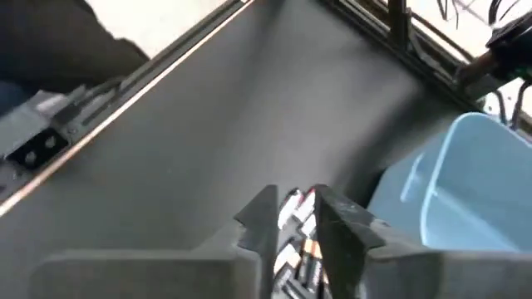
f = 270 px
- Could you work out how far sideways the hand must move to line up with the black-and-copper Duracell battery at <317, 252>?
- right by 0.3 cm
